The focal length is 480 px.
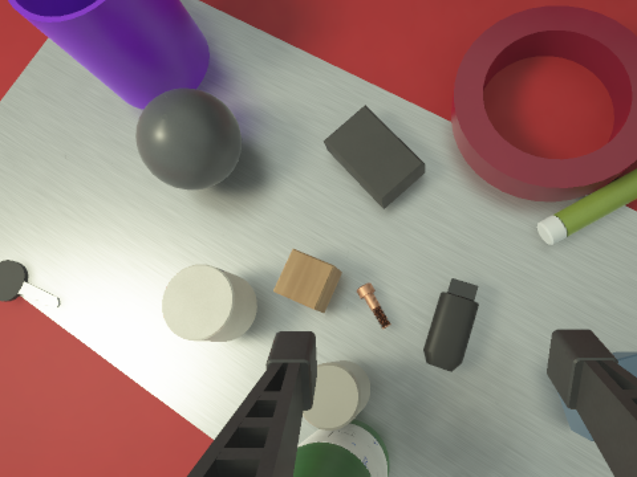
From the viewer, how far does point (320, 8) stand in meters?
0.316

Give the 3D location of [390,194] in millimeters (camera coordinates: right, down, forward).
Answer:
(40, -24, 260)

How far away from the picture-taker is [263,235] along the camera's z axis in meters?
0.287

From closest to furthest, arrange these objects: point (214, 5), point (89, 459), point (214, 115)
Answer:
point (214, 115) → point (89, 459) → point (214, 5)

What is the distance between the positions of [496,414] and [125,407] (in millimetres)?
206

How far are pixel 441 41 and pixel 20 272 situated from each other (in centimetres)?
29.8

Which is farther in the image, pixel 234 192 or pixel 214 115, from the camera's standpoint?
pixel 234 192

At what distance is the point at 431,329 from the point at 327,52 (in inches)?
7.36

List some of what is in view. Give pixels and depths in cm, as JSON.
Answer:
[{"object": "block", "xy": [374, 157], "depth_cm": 26.6}, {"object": "plug", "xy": [451, 326], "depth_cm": 23.7}, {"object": "marker", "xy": [616, 195], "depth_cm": 23.6}, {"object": "cube", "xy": [308, 281], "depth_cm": 24.9}, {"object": "bolt", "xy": [373, 304], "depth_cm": 25.6}, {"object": "cylinder", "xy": [337, 395], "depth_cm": 21.5}]

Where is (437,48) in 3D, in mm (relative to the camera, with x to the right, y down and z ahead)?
(74, -119, 292)

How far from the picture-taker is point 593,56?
0.257 metres

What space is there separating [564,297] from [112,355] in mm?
257

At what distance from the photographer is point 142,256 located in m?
0.300

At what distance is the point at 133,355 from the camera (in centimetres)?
28.7

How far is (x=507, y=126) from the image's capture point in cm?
27.2

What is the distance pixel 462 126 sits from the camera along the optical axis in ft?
0.824

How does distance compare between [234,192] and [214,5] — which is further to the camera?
[214,5]

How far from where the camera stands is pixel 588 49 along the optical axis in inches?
10.06
